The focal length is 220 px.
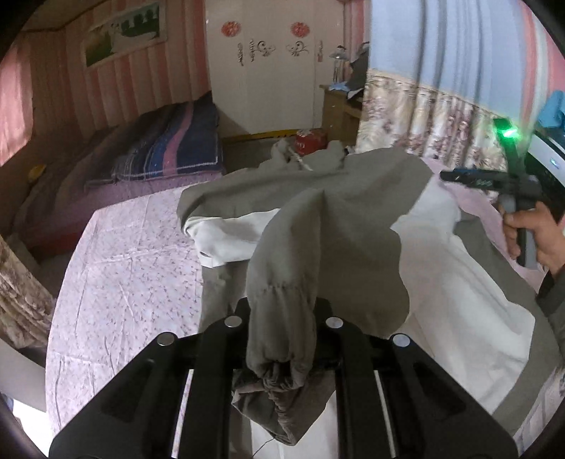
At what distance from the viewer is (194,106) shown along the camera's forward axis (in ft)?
6.568

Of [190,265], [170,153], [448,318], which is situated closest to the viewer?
[448,318]

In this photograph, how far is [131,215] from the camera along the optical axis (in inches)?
15.16

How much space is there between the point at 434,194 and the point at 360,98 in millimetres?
1373

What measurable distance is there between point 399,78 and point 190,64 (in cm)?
280.7

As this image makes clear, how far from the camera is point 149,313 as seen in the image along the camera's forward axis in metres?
0.240

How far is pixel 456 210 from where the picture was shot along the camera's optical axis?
32.9 cm

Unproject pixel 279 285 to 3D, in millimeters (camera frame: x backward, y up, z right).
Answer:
(-91, -24, -1)

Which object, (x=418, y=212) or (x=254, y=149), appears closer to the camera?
(x=418, y=212)

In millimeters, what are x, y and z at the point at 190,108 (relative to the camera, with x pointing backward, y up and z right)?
(-1951, 1299, -994)

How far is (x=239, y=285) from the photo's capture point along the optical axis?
249 millimetres

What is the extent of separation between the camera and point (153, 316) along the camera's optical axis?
238 mm

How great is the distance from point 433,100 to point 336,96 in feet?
4.603

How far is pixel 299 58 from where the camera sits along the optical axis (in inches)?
75.14

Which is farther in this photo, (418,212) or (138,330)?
(418,212)

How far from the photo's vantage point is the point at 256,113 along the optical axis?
228.4cm

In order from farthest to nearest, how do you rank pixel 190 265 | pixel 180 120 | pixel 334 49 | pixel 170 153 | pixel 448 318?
pixel 334 49 > pixel 180 120 > pixel 170 153 > pixel 190 265 > pixel 448 318

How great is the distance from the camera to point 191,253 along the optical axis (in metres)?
0.319

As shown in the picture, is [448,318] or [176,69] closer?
[448,318]

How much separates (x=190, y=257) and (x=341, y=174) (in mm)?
309

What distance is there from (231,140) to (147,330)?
2526 millimetres

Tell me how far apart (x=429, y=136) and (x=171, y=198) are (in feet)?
2.561

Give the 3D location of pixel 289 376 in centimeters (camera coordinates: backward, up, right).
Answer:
(-7.3, -5.9, 0.3)
